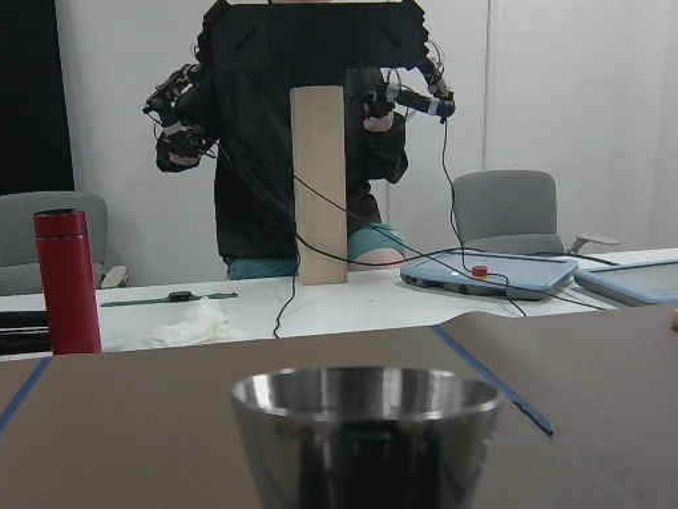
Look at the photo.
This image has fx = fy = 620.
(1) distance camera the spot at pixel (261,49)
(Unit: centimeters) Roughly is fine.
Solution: 117cm
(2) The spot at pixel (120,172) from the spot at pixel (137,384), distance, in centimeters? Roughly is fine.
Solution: 196cm
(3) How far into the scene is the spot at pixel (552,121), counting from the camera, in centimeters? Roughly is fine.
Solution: 275cm
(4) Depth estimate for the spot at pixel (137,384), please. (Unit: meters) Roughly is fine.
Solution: 0.54m
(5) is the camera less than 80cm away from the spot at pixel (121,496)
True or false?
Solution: true
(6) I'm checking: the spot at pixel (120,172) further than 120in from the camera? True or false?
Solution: false
